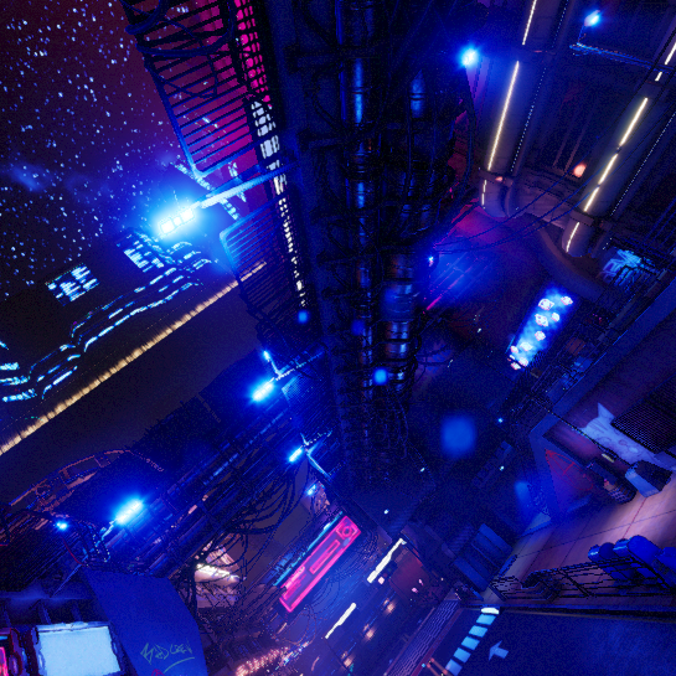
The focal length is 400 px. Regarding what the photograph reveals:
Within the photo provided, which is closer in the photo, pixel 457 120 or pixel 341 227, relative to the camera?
pixel 341 227

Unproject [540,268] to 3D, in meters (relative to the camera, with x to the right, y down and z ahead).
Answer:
(15.69, -5.39, 31.01)

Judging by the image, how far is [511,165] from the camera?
18.6 metres

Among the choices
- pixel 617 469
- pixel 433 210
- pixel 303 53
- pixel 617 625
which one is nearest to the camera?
pixel 303 53

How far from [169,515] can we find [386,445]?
13.7 metres

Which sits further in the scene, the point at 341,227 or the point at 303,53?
the point at 341,227

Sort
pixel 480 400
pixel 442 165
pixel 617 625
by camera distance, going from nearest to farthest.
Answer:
pixel 442 165 → pixel 617 625 → pixel 480 400

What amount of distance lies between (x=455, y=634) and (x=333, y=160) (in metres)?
33.5

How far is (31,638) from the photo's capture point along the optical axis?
9.39m

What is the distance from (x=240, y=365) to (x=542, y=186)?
60.3 ft

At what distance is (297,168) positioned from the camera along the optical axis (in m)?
8.96

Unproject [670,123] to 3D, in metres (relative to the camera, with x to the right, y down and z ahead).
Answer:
(11.18, -7.22, 13.51)

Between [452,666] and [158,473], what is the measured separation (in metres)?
21.4

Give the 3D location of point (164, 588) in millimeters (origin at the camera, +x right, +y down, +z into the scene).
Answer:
(-8279, 11932, 18711)

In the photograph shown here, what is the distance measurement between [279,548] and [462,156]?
77.5 m

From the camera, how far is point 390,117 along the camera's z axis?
29.1 feet

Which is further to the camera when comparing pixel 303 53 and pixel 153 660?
pixel 153 660

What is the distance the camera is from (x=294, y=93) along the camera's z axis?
767cm

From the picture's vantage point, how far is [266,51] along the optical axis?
23.4 ft

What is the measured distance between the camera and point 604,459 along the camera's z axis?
60.8 feet

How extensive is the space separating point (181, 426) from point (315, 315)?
13.8 meters

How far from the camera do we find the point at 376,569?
116 ft

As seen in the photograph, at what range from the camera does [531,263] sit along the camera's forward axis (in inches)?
1234
